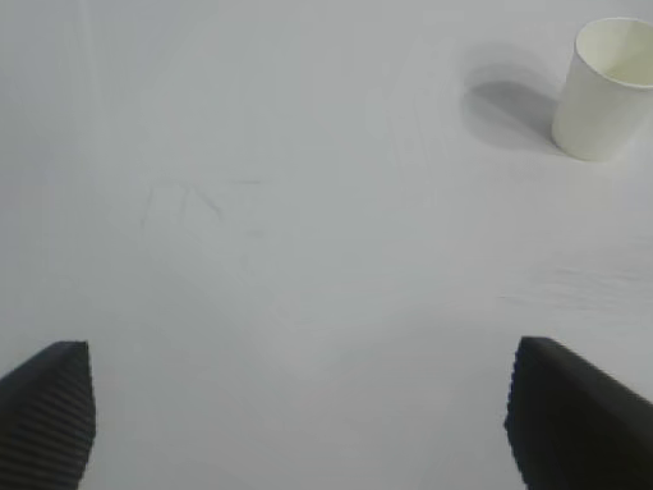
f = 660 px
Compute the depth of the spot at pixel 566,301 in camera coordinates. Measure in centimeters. The spot at pixel 566,301 lies at roughly 43.8 centimeters from the camera.
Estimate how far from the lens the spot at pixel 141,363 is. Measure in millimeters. Along the camera's viewing axis, the spot at pixel 141,363 is 400 millimeters out.
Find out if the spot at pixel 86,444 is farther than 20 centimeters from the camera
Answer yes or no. No
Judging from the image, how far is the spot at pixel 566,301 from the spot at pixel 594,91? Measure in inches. The estimated distance from the spot at pixel 594,91 to the spot at pixel 566,301 is 5.7 inches.
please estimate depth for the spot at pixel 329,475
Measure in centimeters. From the lens, the spot at pixel 329,475 is about 36.7 centimeters away.
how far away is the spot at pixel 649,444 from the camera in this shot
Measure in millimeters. The spot at pixel 649,444 appears at a camera distance of 85 millimeters.
